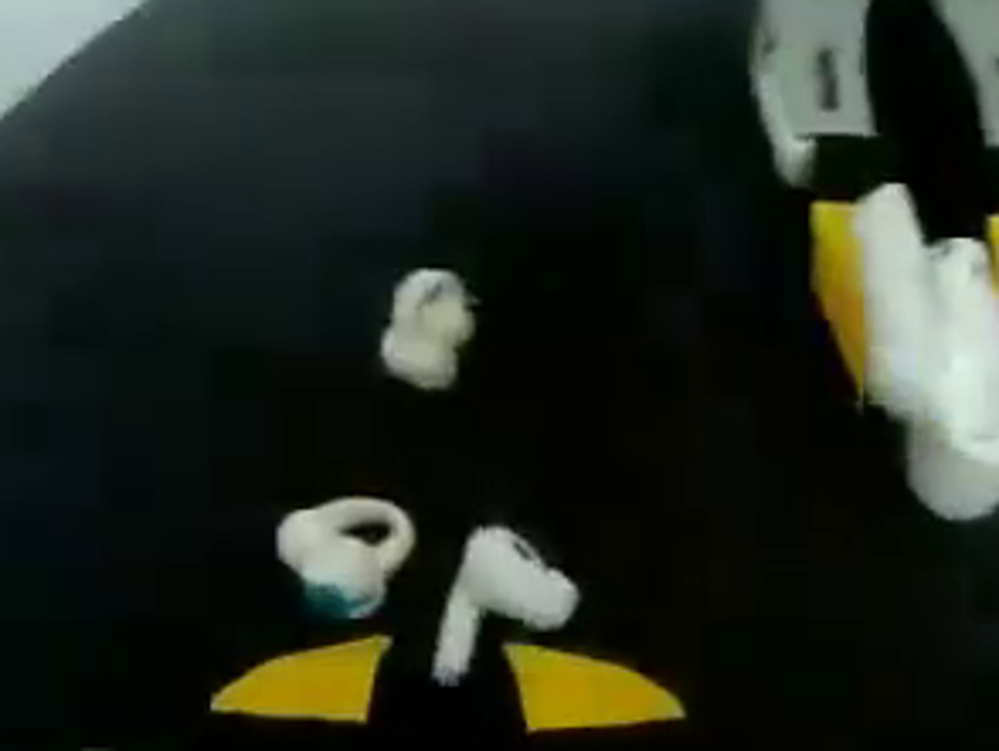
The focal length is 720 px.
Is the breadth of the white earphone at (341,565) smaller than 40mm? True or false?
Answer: true
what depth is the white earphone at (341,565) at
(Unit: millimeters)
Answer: Judging by eye, the white earphone at (341,565) is 133mm from the camera.
